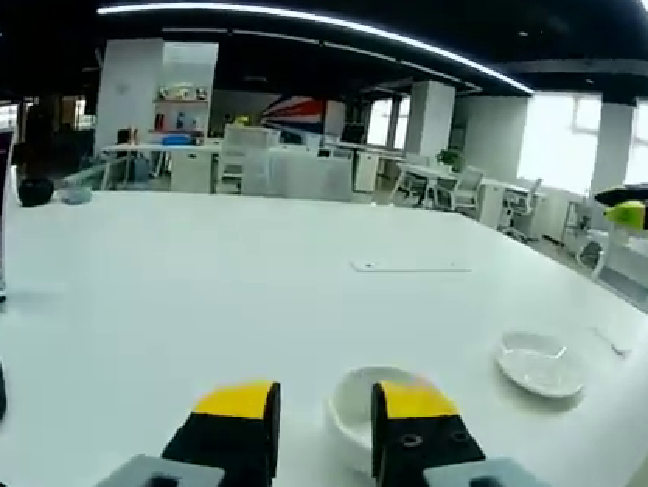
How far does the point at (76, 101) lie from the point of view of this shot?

397 cm

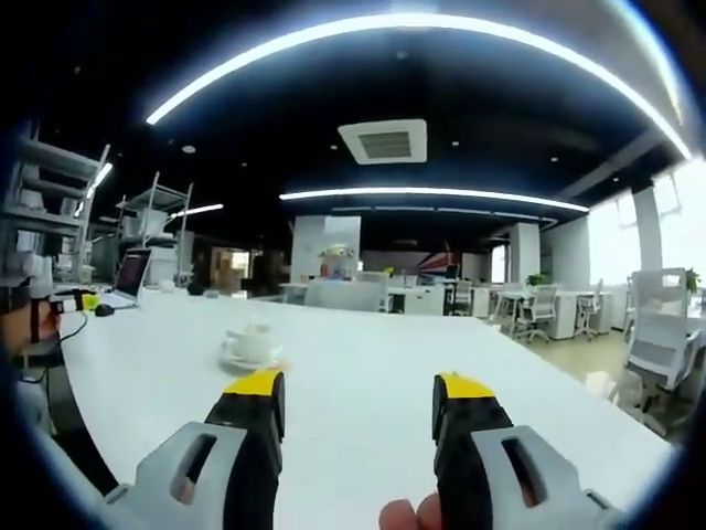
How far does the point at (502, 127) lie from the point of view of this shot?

195 cm

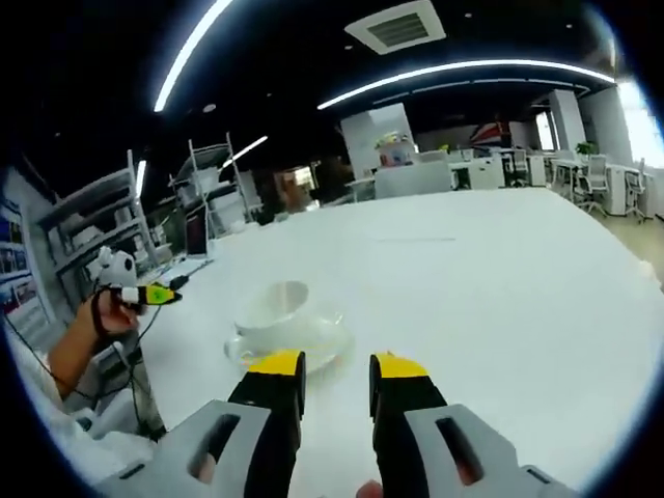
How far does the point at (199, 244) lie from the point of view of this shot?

89 cm

